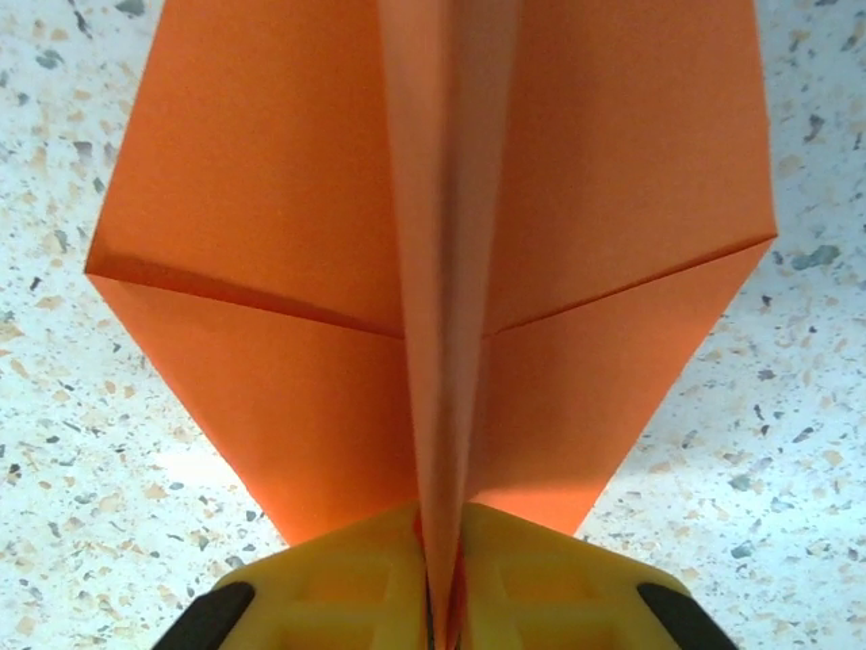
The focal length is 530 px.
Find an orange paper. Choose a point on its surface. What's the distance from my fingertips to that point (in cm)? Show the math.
Where the fingertips would meet: at (442, 527), depth ≈ 9.3 cm
Orange paper: at (422, 247), depth ≈ 7.6 cm
Ahead = object depth - fingertip depth = 7.6 - 9.3 = -1.7 cm
Right of the fingertips ≈ -0.3 cm
Down from the fingertips ≈ -4.6 cm
Distance = √(ahead² + right² + down²) = √((-1.7)² + (-0.3)² + (-4.6)²) = 4.9 cm
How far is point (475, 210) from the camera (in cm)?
7.5
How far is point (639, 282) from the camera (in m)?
0.08
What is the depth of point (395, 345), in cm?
8.3
